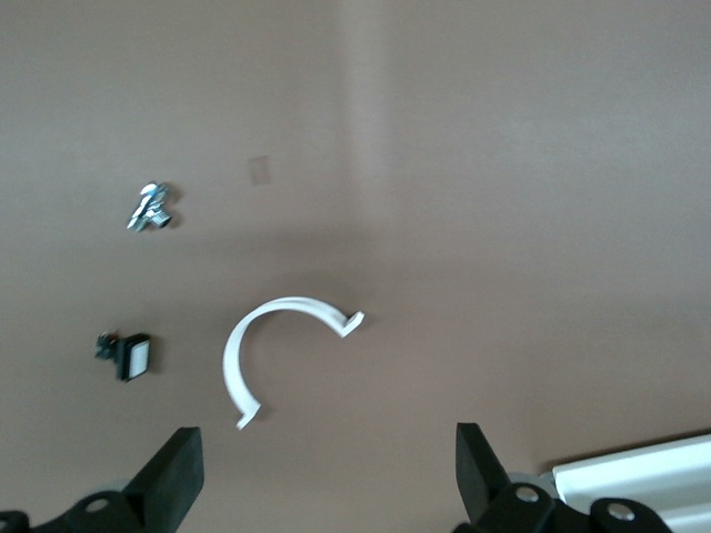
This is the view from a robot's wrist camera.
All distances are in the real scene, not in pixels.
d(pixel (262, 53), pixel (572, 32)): 30 centimetres.
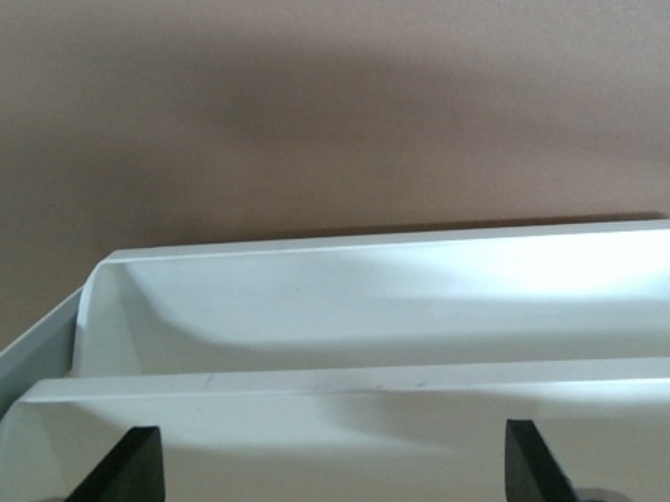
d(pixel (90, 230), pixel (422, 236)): 16 centimetres.
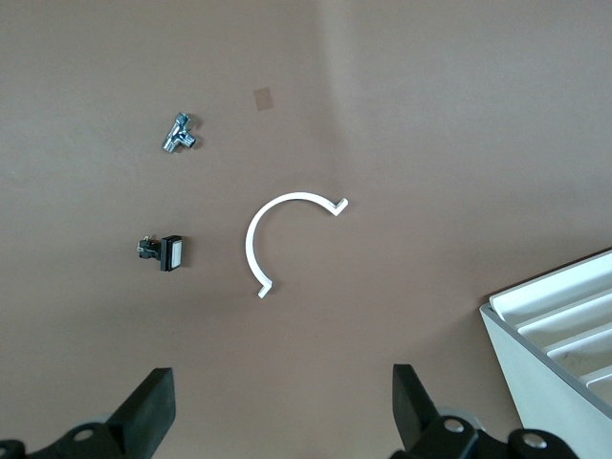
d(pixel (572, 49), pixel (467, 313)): 42 centimetres.
